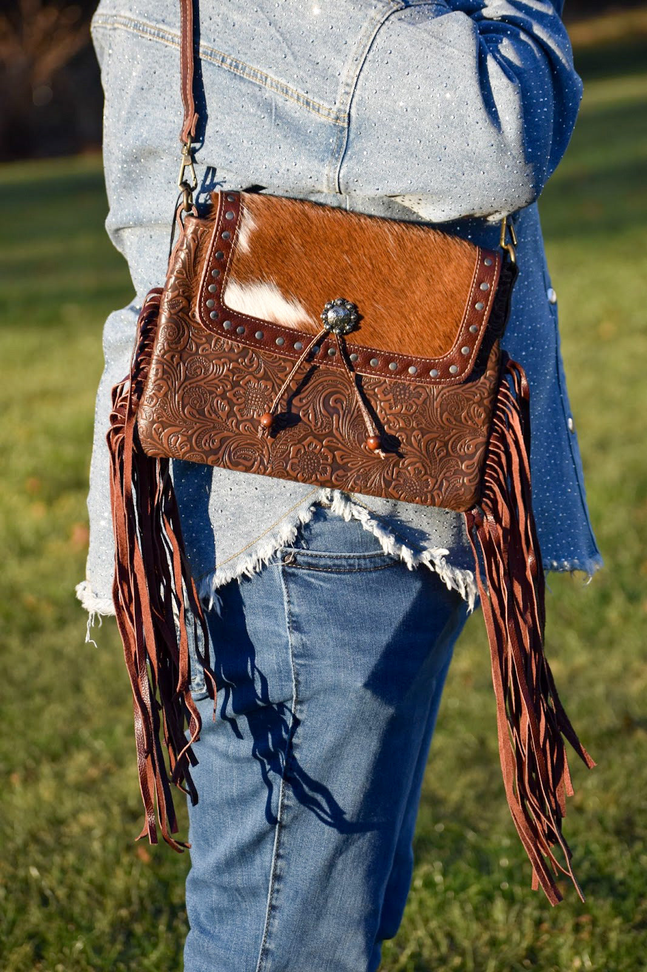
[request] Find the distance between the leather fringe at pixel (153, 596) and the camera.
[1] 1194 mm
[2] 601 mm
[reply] 1
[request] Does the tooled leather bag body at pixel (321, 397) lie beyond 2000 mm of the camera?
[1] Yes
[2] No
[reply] 2
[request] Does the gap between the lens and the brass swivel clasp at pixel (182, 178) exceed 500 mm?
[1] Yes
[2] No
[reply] 1
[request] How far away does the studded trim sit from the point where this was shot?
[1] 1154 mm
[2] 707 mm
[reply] 1
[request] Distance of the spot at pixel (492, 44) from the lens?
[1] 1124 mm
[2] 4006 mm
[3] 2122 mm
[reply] 1
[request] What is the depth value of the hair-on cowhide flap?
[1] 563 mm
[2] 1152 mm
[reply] 2
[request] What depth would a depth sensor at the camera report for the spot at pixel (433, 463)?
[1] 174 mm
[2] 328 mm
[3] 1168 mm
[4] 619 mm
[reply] 3
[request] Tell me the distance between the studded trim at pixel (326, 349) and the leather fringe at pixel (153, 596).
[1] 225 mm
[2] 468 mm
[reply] 1
